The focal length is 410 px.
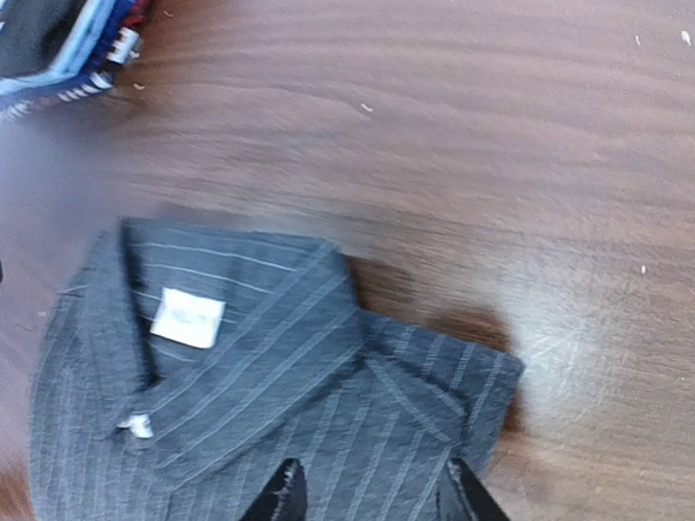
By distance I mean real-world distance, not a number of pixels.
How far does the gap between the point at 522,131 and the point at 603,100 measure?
0.146 feet

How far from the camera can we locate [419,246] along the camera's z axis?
170 mm

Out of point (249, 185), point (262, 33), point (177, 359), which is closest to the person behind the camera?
point (177, 359)

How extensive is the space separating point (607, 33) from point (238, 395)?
24.3 centimetres

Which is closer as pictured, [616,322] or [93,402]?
[616,322]

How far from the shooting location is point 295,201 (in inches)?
7.79

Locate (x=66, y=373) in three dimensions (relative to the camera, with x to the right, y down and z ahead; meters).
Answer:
(-0.172, 0.068, 0.201)

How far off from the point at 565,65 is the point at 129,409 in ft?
0.868

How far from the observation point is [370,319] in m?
0.157

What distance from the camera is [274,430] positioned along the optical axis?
146 mm

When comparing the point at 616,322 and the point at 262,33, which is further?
the point at 262,33

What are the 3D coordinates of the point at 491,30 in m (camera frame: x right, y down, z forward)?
(0.074, -0.121, 0.180)

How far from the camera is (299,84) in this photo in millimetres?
216

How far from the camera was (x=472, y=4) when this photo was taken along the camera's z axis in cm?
18.8

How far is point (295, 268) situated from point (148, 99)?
220 mm

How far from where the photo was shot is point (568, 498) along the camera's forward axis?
0.123 meters

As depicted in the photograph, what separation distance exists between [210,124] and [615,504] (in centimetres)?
28.9

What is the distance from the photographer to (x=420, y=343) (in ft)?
0.479

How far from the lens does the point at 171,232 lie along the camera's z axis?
198 mm

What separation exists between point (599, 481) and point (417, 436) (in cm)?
7.8

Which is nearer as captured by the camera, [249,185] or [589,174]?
[589,174]

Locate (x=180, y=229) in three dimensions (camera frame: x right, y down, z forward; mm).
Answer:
(-85, -16, 196)

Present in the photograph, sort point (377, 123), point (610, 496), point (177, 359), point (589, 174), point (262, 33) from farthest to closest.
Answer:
point (262, 33), point (377, 123), point (177, 359), point (589, 174), point (610, 496)
